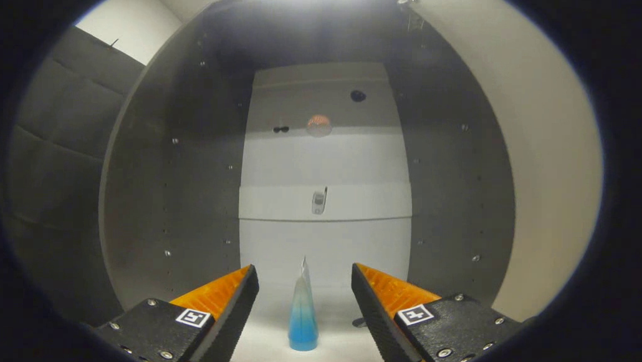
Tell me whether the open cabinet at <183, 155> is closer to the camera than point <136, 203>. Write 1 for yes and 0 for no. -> 0
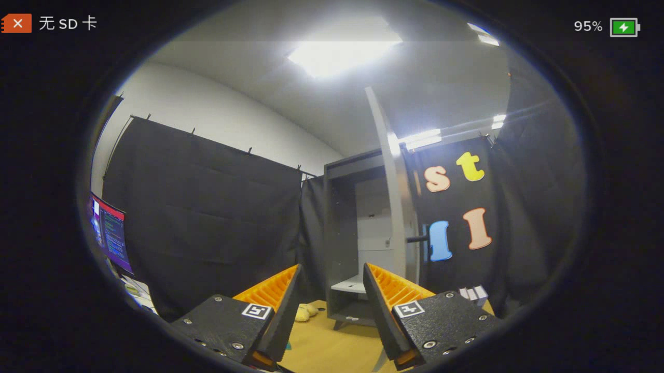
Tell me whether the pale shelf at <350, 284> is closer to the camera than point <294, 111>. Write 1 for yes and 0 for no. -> 1
